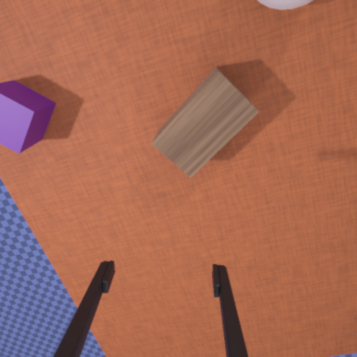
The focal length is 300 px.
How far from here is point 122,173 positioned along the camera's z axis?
302 millimetres

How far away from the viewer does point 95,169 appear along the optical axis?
30.3 centimetres

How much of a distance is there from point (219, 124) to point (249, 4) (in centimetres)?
9.6

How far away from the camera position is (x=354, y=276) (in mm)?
333

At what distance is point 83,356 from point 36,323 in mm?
355

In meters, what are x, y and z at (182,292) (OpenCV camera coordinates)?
(0.005, 0.135, 0.359)

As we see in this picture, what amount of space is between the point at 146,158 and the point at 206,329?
0.774 ft

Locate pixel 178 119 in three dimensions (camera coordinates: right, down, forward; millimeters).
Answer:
(0, -45, 234)

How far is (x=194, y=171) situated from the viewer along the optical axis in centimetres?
25.0

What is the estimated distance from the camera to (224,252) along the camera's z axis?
33.2 cm

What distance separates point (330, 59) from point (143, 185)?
19.9 centimetres

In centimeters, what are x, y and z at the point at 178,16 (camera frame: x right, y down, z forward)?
(0.0, -13.0, 24.3)

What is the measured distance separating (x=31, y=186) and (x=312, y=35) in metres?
0.296

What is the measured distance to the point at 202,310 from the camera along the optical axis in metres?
0.369

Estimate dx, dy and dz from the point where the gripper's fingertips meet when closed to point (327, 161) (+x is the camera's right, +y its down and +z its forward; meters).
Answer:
(0.146, -0.059, 0.138)

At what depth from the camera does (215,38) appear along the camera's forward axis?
24.8cm

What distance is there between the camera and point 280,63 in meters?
0.252

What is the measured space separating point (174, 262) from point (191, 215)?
0.065 meters

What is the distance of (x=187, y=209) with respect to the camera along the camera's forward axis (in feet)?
1.030
